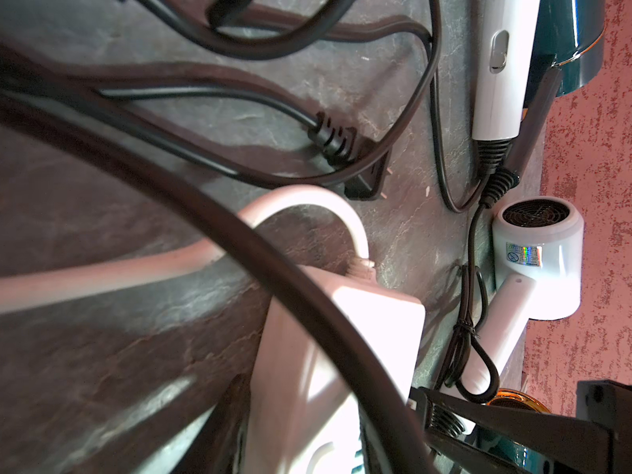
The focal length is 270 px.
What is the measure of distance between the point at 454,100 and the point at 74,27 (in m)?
0.23

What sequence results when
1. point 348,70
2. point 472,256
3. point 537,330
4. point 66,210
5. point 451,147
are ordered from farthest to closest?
1. point 537,330
2. point 472,256
3. point 451,147
4. point 348,70
5. point 66,210

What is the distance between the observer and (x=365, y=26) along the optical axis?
0.407ft

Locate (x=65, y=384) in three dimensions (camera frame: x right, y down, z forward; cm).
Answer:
(-6.4, 3.6, 6.5)

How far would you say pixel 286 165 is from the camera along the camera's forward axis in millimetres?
101

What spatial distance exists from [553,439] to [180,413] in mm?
169

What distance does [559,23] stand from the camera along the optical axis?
0.804 feet

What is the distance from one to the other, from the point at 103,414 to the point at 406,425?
0.08 metres

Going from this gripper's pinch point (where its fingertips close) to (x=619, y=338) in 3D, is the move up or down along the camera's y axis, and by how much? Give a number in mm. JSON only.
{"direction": "down", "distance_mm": 125}

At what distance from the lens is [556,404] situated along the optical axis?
60.3cm

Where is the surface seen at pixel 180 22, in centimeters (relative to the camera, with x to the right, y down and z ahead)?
(-3.4, -5.1, 6.6)

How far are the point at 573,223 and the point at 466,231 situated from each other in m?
0.10

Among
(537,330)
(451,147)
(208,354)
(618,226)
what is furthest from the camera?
(537,330)

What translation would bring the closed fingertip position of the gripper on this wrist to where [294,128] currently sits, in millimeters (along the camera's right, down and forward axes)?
(-4, -89, 6)

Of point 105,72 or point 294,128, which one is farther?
point 294,128

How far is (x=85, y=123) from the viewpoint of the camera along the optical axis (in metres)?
0.06

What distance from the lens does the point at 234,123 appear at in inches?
3.34

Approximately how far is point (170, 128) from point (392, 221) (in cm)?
12.8

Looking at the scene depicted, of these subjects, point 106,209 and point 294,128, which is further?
point 294,128

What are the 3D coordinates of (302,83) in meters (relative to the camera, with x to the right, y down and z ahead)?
(-0.005, -0.055, 0.102)

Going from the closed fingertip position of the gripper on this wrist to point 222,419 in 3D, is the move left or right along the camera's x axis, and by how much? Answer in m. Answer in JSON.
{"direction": "left", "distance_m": 0.021}

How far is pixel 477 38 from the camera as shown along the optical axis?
228 millimetres

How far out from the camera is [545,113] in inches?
10.67

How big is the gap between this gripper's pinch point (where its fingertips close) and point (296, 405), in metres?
0.01

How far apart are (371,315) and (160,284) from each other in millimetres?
75

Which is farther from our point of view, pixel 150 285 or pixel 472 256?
pixel 472 256

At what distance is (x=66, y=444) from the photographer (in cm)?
6.7
